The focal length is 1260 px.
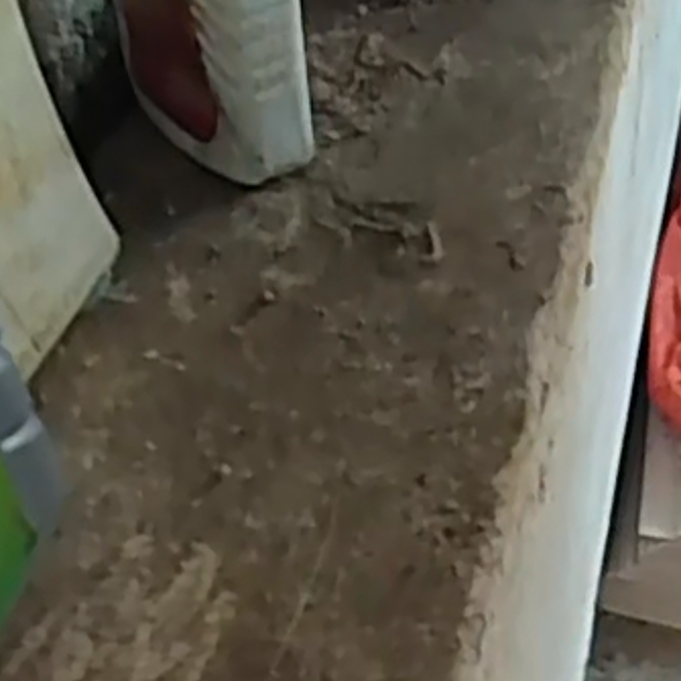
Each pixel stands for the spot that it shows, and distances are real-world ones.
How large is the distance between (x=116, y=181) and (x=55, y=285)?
4.9 cm

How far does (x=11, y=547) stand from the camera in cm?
23.0

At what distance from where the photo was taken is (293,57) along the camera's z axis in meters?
0.283

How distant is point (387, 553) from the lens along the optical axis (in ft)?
0.811

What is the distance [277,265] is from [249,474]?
59 millimetres

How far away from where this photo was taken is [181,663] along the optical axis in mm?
237

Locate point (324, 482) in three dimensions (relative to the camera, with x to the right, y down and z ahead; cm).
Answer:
(-0.3, 2.9, 25.9)

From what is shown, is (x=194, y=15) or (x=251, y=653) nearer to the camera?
(x=251, y=653)

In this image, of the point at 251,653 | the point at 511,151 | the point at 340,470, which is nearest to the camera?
the point at 251,653

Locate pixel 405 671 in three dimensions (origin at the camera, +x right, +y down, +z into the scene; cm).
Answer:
(1.2, 6.0, 23.3)

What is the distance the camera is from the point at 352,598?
24.2cm

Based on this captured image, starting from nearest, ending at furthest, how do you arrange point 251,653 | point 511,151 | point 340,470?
point 251,653, point 340,470, point 511,151

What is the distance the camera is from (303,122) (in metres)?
0.297

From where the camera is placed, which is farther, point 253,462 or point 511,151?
point 511,151

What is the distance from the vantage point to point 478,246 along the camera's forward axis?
296 millimetres

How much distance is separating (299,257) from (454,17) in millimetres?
99

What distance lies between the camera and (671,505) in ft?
3.583

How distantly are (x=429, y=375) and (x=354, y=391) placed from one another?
0.055 ft

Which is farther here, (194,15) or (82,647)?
(194,15)

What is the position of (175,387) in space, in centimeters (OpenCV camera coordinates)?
(-3.5, 1.0, 27.5)

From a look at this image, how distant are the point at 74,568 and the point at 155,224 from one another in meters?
0.091

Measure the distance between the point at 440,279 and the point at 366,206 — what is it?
0.097 feet

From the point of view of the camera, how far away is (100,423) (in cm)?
27.2
